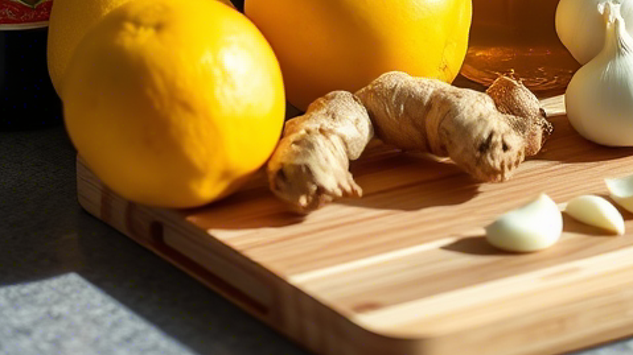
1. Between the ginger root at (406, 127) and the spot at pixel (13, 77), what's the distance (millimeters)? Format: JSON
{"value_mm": 177}
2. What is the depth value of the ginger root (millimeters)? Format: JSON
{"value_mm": 1068}
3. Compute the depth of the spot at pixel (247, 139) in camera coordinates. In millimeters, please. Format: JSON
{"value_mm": 1037}
